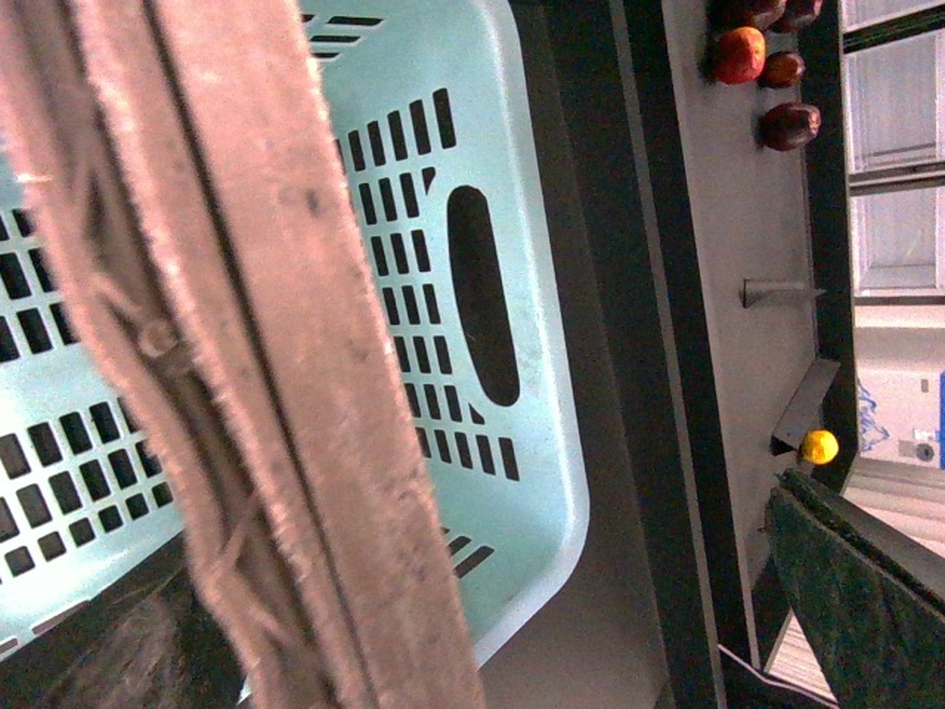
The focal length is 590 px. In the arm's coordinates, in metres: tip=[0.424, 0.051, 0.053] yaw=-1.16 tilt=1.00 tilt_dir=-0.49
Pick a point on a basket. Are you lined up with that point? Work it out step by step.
Basket: at (488, 177)
Spot straight below the gripper: (21, 399)
Offset right in the image ≈ 0.119 m
Offset up in the image ≈ 0.104 m
Image right, in the arm's axes = (cos(yaw), sin(yaw)) = (cos(-1.16), sin(-1.16)) = (0.399, -0.917)
Image up, in the arm's axes = (-sin(yaw), cos(yaw)) = (0.917, 0.399)
Move = offset right · image right + offset up · image up = 0.119 · (0.399, -0.917) + 0.104 · (0.917, 0.399) = (0.143, -0.068) m
Target = tip + move = (0.424, 0.051) + (0.143, -0.068) = (0.567, -0.017) m
Distance to move = √(0.143² + (-0.068)²) = 0.158 m
Lined up (within 0.02 m)? 0.158 ≥ 0.02, so no
